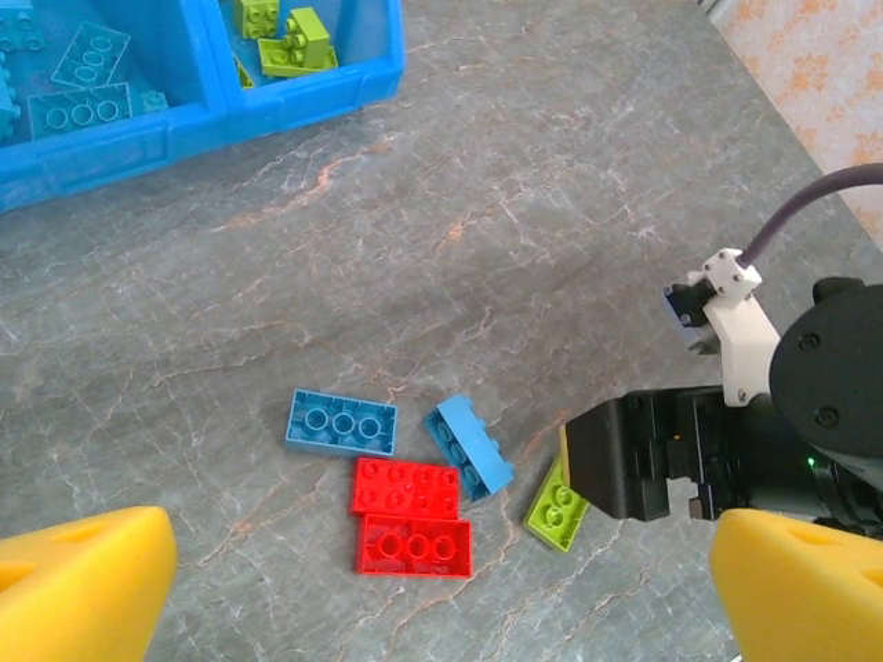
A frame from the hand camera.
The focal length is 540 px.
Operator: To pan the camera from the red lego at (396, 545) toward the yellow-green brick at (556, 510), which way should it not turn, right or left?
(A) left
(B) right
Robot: (A)
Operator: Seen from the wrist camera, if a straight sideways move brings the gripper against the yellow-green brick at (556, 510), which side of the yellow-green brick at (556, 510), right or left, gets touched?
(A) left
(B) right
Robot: (A)
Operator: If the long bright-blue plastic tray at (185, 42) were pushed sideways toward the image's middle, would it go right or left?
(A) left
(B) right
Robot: (B)
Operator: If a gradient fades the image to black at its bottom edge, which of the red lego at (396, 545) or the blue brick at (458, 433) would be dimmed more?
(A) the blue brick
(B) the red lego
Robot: (B)
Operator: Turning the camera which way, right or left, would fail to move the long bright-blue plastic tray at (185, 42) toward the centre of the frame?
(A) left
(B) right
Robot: (B)
